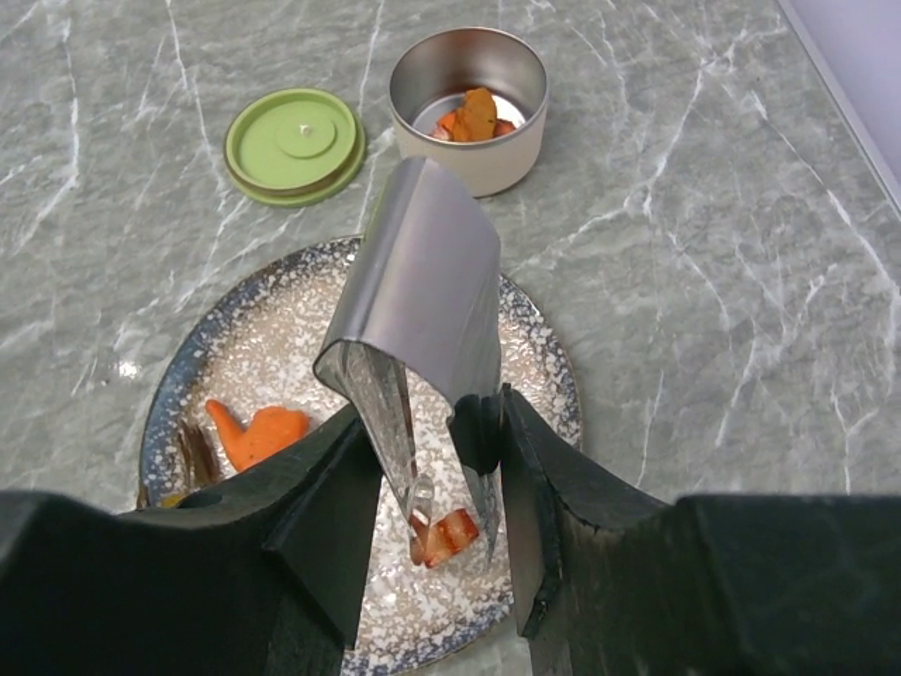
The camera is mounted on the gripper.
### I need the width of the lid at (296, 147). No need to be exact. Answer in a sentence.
The real-world width of the lid at (296, 147) is close to 11 centimeters.

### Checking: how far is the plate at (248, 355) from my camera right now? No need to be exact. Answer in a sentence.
Measured from the camera, the plate at (248, 355) is 38 centimeters away.

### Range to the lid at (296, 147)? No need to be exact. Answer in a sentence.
Relative to the camera, the lid at (296, 147) sits at a depth of 44 centimeters.

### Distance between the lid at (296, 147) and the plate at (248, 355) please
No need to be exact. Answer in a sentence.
From the lid at (296, 147) to the plate at (248, 355) it is 18 centimeters.

